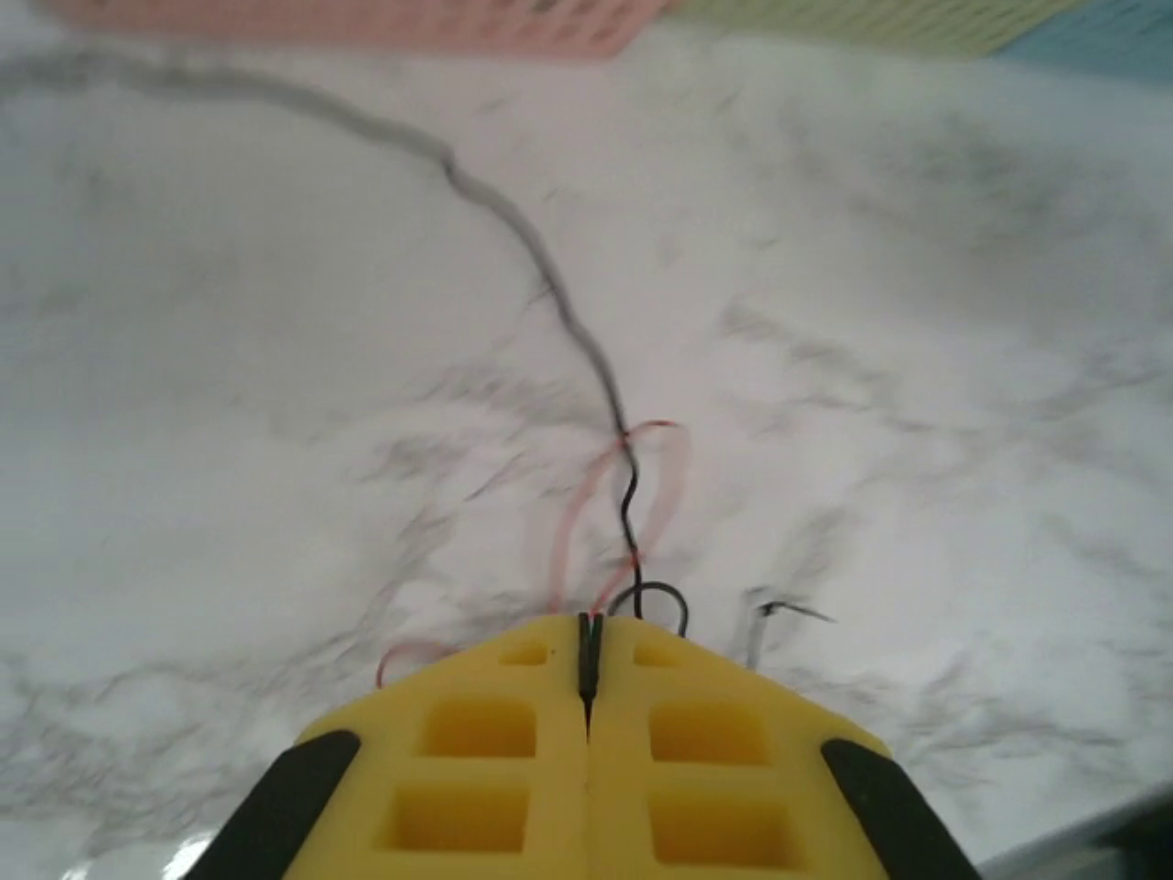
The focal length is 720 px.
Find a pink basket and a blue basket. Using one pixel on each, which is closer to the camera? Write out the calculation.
Pink basket: pixel (559, 28), depth ≈ 25.4 cm
Blue basket: pixel (1118, 37), depth ≈ 36.4 cm
Comparison: 25.4 < 36.4
Closer: pink basket
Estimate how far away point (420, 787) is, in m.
0.06
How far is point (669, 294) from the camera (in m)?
0.29
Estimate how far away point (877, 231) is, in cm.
34.0
